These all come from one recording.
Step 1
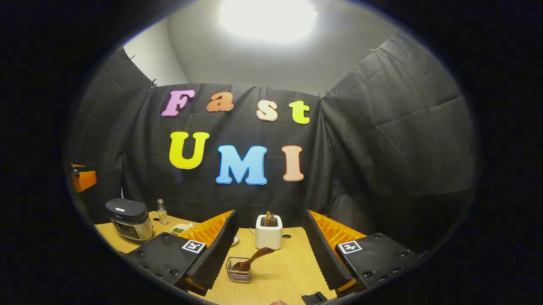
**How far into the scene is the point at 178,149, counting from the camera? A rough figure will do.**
84 centimeters

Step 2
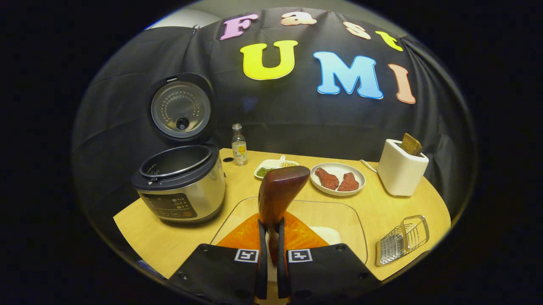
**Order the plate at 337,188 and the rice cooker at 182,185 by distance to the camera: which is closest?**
the rice cooker

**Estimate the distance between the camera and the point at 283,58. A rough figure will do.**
54 centimeters

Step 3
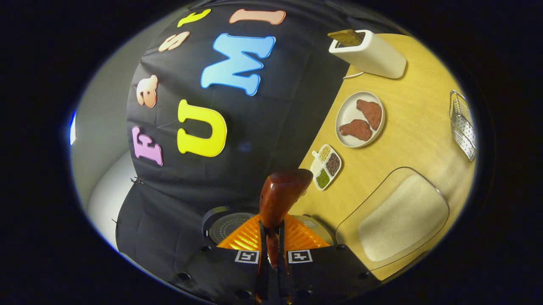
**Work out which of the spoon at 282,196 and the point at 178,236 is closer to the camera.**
the spoon at 282,196

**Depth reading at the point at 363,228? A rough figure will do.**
25 centimeters

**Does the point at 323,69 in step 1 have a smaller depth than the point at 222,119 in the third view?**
no

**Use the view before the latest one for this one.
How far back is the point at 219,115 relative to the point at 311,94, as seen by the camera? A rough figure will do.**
14 centimeters

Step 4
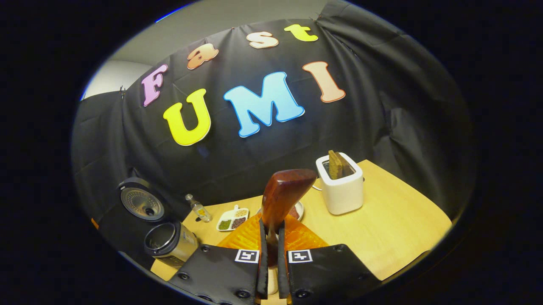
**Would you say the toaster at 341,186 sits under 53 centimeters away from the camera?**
yes

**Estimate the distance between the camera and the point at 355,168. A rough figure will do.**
36 centimeters

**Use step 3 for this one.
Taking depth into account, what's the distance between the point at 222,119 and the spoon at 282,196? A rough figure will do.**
62 centimeters

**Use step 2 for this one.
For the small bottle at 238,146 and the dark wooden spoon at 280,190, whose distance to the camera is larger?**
the small bottle

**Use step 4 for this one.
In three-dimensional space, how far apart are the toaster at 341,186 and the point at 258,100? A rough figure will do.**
58 centimeters

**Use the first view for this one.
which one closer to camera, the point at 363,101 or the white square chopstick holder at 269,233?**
the white square chopstick holder at 269,233

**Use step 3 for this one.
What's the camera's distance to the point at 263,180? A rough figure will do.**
81 centimeters

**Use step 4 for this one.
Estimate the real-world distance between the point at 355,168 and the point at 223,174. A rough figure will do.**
66 centimeters

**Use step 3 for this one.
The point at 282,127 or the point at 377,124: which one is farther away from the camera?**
the point at 282,127

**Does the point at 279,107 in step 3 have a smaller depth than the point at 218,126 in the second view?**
yes

